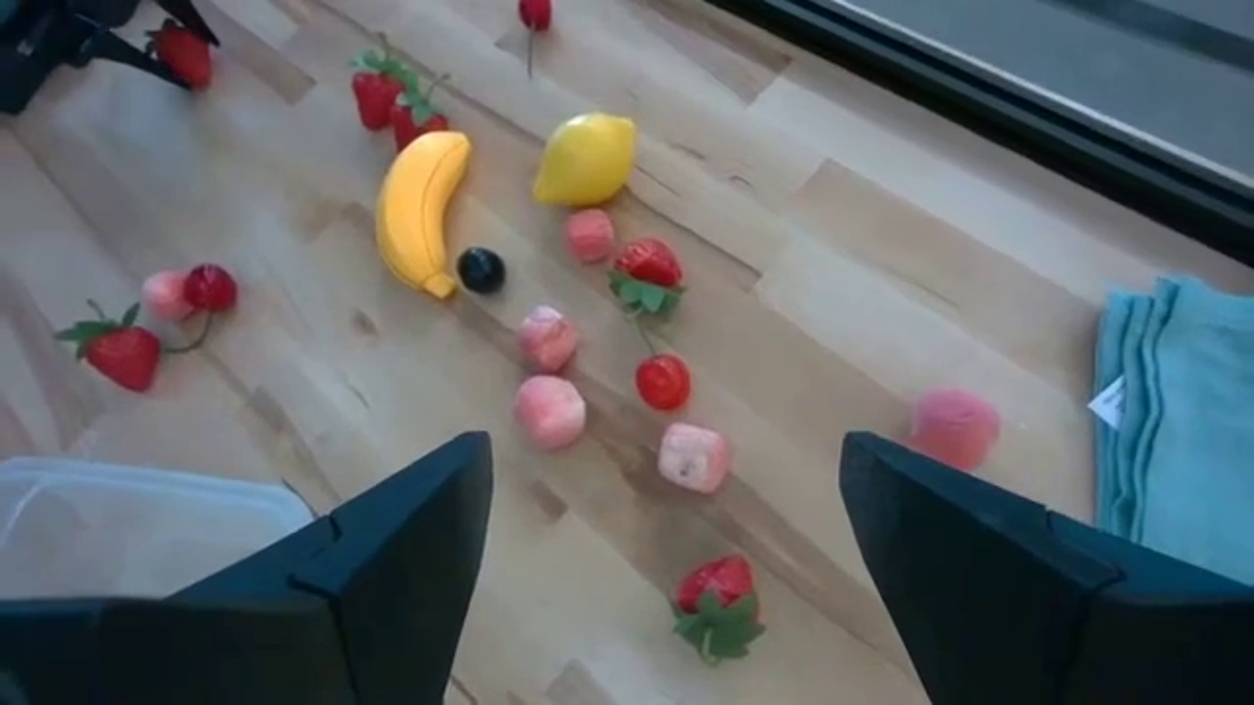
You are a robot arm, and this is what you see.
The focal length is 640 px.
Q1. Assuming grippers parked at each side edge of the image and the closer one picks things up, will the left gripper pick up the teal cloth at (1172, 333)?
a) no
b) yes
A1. a

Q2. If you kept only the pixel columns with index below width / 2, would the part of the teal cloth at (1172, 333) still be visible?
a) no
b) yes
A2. a

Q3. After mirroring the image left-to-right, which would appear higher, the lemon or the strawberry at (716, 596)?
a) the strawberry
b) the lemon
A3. b

